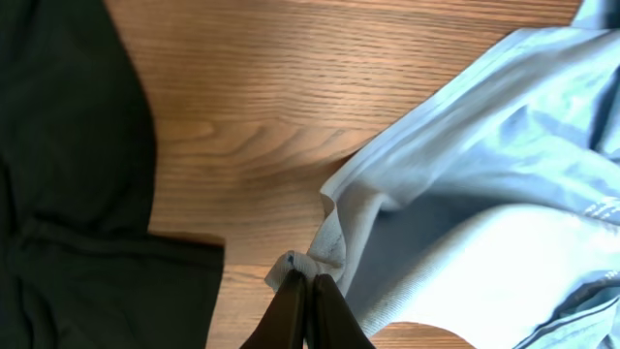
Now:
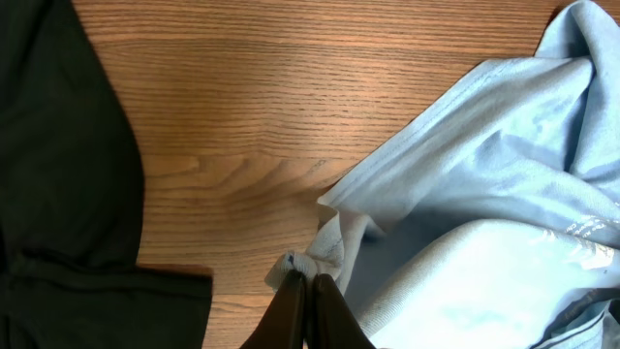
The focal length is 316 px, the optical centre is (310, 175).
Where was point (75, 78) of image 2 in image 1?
[85, 33]
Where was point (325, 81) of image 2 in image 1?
[348, 47]
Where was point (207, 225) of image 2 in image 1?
[220, 194]
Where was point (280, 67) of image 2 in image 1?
[301, 29]
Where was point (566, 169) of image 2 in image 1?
[592, 147]
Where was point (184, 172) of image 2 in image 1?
[198, 138]
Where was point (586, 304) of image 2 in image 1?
[599, 287]
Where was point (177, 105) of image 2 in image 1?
[192, 67]
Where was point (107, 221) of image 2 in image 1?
[118, 186]
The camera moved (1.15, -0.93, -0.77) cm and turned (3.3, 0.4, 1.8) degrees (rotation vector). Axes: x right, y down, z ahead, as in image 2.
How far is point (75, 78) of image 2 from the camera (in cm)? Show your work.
Match in image 1: (85, 33)
Lens distortion: small
With the camera's turn undone = (85, 33) rotated by (-3.3, -0.4, -1.8) degrees = (83, 61)
Parallax in y = 61 - 78 = -17 px
Pixels from centre = 61 - 175 = -114 px
Depth = (focal length * move down - pixels from centre * move ahead) / parallax = (316 * (-0.93) - (-114) * (-0.77)) / (-17) = (-293.88 - 87.78) / (-17) = -381.66 / (-17) = 22.5 cm
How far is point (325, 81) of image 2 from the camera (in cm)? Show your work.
Match in image 1: (348, 47)
Lens distortion: small
With the camera's turn undone = (348, 47) rotated by (-3.3, -0.4, -1.8) degrees = (341, 67)
Parallax in x = 341 - 325 = 16 px
Pixels from centre = 341 - 310 = 31 px
Depth = (focal length * move right - pixels from centre * move ahead) / parallax = (316 * 1.15 - 31 * (-0.77)) / 16 = (363.4 - (-23.87)) / 16 = 387.27 / 16 = 24.2 cm
